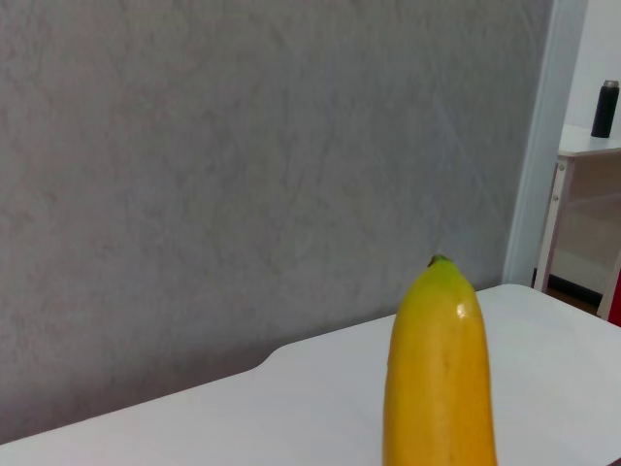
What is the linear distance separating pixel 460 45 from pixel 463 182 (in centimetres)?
16.4

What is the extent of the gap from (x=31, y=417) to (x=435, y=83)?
0.52 meters

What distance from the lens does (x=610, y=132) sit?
5.993ft

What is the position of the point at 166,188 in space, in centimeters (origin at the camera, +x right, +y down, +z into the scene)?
(-12.0, -4.1, 51.7)

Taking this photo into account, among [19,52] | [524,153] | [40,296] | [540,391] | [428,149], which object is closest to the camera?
[19,52]

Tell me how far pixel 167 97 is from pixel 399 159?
0.28 metres

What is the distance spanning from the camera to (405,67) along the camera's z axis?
618 millimetres

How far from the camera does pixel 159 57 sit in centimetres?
47.7

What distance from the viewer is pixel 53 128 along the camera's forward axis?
452 mm

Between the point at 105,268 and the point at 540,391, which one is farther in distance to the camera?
the point at 540,391

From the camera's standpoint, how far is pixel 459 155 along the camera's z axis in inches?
27.86

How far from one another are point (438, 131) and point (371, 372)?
28.1cm

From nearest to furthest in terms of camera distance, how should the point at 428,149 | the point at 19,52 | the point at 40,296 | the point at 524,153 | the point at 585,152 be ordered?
1. the point at 19,52
2. the point at 40,296
3. the point at 428,149
4. the point at 524,153
5. the point at 585,152

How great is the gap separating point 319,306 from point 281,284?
0.06 metres

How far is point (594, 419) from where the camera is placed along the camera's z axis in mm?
537

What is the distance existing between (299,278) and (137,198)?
0.666 ft

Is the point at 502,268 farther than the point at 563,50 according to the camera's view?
Yes

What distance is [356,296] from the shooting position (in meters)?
0.69

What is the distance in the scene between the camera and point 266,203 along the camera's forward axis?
579 mm

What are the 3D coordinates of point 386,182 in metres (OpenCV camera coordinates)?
(0.092, -0.060, 0.656)

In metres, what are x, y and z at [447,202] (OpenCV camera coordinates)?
(0.176, -0.041, 0.725)

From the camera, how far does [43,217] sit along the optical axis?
0.47m
